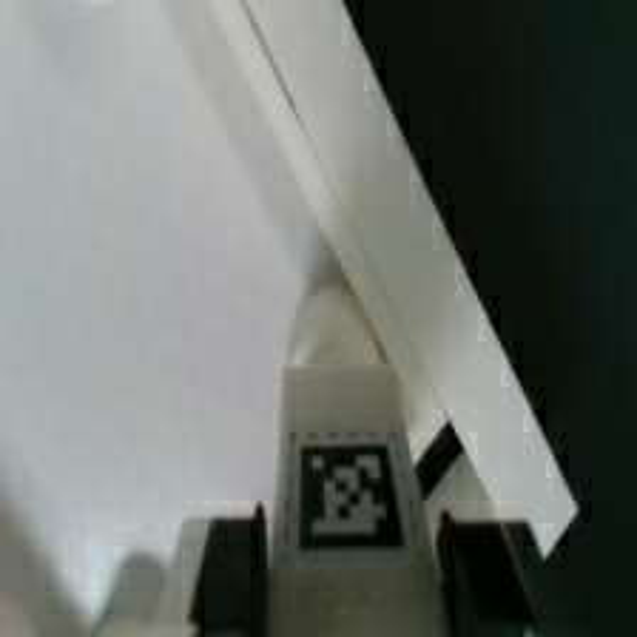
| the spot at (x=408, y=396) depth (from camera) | 0.143 meters |
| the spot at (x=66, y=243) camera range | 0.158 meters |
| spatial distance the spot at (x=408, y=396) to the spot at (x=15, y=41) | 0.144 meters |
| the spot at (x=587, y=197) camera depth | 0.160 meters |
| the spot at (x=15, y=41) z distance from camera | 0.147 meters |
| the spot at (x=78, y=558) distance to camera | 0.177 meters |
